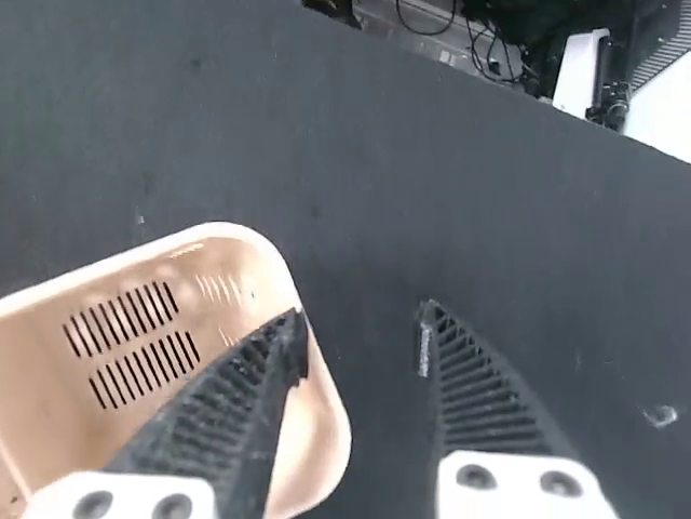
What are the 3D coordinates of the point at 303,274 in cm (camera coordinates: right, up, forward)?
(-2.0, -1.1, 27.4)

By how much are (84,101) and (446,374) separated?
26.6 cm

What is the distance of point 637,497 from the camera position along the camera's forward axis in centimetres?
27.1

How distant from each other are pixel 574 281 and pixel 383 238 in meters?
0.117

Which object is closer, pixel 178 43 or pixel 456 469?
pixel 456 469

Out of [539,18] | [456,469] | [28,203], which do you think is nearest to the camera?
[456,469]

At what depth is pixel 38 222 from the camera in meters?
0.262

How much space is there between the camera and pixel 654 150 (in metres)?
0.318

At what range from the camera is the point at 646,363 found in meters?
0.288

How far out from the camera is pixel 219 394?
0.103 metres

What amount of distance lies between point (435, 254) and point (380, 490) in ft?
0.429

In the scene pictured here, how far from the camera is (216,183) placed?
0.913 ft

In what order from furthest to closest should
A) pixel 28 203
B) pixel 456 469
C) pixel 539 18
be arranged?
pixel 539 18, pixel 28 203, pixel 456 469

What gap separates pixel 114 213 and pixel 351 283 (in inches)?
5.31

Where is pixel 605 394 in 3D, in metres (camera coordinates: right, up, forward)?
(0.152, -0.080, 0.281)

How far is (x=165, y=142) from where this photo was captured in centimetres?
28.0

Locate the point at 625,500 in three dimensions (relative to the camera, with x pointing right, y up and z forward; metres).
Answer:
(0.158, -0.136, 0.270)

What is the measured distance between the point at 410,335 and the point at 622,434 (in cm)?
13.2

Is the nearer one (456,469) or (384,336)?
(456,469)

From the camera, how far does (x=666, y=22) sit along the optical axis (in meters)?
0.735

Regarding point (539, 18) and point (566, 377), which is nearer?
point (566, 377)

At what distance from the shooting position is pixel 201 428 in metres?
0.094

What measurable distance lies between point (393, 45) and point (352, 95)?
44 mm
